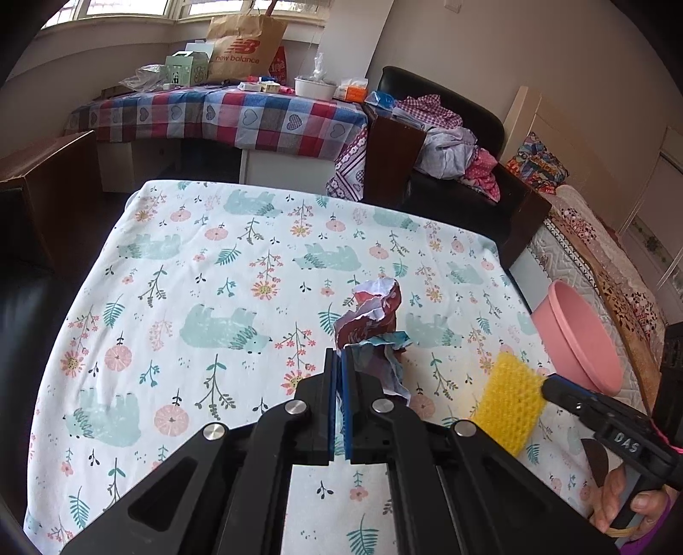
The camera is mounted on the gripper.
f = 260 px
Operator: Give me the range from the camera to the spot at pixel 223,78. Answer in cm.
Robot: 76.3 centimetres.
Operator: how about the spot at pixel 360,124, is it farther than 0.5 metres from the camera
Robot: Yes.
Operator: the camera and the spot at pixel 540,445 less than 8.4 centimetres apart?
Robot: No.
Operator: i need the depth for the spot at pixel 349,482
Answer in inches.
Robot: 5.0 inches.
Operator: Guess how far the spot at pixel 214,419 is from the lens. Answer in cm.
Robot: 13.1 centimetres.
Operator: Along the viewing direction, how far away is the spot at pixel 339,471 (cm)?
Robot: 12.9 centimetres.
